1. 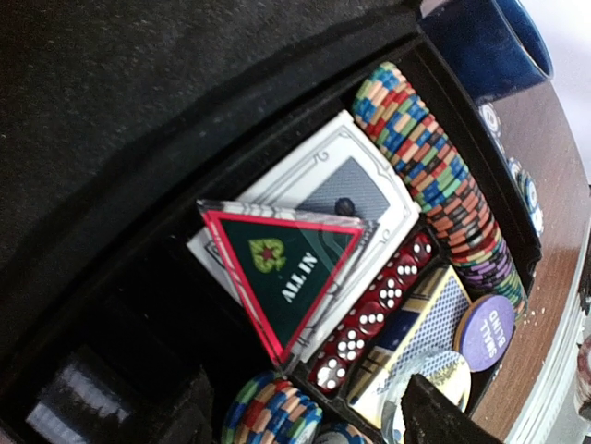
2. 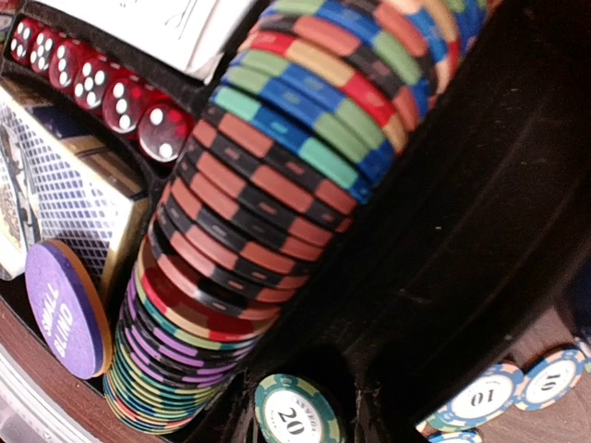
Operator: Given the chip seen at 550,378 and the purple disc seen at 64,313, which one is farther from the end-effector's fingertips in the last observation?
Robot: the chip
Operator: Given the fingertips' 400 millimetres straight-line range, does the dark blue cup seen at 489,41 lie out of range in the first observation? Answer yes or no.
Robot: no
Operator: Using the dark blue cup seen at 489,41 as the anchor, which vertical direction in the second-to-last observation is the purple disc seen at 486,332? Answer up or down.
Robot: down
